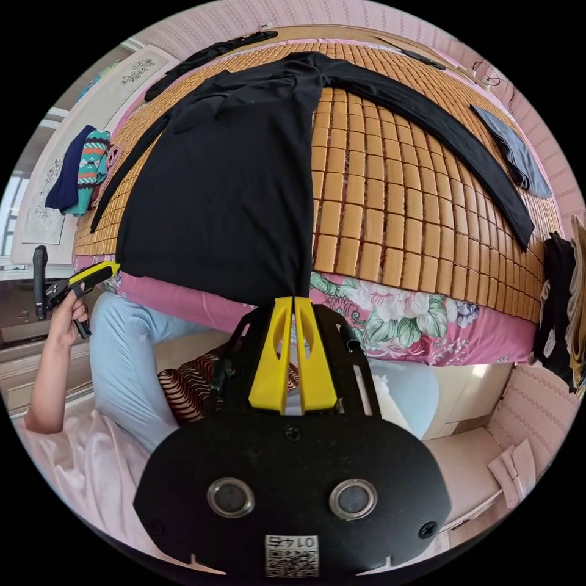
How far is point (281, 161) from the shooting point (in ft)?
0.627

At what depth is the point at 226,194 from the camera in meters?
0.212

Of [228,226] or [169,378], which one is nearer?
[228,226]

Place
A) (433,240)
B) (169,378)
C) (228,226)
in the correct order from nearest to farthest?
(433,240) < (228,226) < (169,378)

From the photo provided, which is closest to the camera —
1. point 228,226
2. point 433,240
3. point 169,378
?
point 433,240

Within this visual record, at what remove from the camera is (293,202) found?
19.3 cm

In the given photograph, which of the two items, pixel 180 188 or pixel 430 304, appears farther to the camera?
pixel 180 188

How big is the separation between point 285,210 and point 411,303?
19.5cm

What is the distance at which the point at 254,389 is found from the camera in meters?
0.062

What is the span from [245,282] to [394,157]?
0.273m

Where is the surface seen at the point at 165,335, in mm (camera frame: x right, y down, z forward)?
(-433, 126, 472)

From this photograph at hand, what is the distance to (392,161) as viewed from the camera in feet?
0.544

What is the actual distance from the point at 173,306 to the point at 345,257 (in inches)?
11.61

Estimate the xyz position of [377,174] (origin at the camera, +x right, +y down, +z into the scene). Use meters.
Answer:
(0.110, -0.162, 0.173)

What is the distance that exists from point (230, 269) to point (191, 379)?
350 mm

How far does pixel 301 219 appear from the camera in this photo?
0.193m

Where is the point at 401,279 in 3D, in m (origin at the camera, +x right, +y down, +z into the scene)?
(0.129, -0.022, 0.179)

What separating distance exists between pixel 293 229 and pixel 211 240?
120mm

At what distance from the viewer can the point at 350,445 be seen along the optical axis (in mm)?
39

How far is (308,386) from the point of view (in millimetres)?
63

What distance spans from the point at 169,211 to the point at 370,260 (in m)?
0.333

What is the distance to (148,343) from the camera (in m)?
0.366
